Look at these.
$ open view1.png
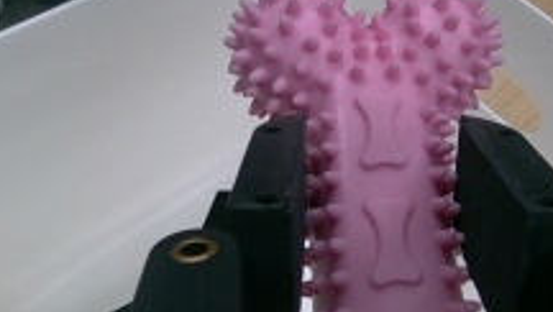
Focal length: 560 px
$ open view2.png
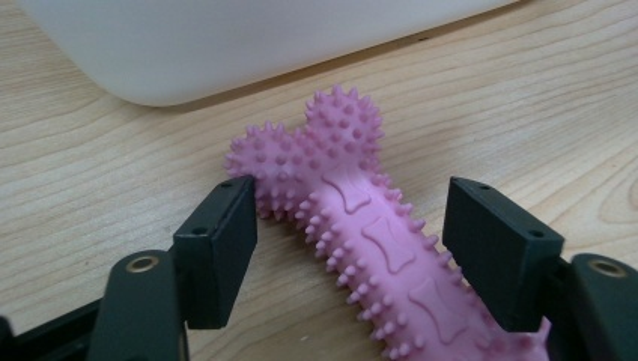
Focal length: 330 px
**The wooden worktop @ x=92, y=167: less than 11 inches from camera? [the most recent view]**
Yes.

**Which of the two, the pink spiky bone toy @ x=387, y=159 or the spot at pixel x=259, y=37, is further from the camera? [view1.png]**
That's the spot at pixel x=259, y=37.

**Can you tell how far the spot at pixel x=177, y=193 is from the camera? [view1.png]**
12.5 inches.

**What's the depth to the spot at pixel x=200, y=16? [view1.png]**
Roughly 9.8 inches from the viewpoint.

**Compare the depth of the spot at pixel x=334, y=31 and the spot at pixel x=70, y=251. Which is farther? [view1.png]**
The spot at pixel x=70, y=251 lies farther out.

